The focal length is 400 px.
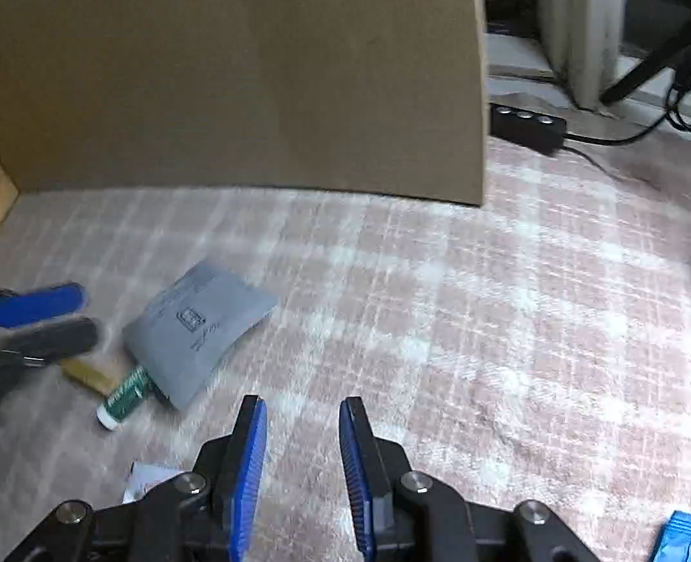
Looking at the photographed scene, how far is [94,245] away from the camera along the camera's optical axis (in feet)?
0.90

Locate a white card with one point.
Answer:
(148,481)

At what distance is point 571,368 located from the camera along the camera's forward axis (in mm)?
148

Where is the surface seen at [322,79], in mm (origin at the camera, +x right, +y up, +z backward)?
(-9, 100, -180)

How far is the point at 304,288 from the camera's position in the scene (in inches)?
7.91

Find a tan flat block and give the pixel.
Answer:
(91,374)

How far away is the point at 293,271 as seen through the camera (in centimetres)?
20.8

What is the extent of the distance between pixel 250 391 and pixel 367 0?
18.6cm

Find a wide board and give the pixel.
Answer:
[203, 35]

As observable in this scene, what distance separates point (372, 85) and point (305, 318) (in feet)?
0.39

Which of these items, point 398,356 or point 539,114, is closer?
point 398,356

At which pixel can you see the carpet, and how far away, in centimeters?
(493, 326), 16.6 centimeters

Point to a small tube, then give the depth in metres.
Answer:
(126,394), 0.186 metres

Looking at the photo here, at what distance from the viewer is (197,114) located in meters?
0.22

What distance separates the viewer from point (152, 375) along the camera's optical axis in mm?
187

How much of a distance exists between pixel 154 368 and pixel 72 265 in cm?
16.2

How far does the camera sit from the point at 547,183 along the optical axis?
0.644 feet

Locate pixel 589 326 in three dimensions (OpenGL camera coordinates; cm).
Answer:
(11.0, -1.9, -15.3)

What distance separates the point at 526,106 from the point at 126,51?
258mm

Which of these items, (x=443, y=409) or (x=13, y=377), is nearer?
(x=13, y=377)

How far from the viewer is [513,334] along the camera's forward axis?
6.37 inches
